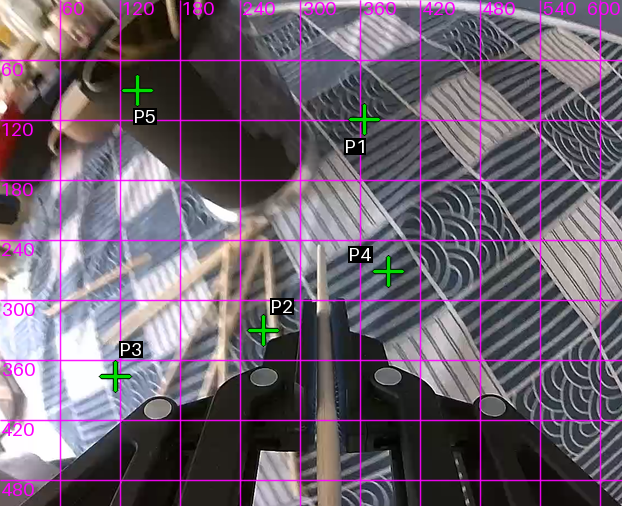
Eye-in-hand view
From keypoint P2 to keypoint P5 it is 18.1 cm.
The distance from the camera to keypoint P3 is 27.6 cm.
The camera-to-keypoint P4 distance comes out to 23.2 cm.
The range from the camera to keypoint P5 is 14.0 cm.
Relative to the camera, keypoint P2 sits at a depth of 24.7 cm.
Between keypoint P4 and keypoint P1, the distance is 13.6 cm.
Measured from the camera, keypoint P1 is 27.6 cm away.
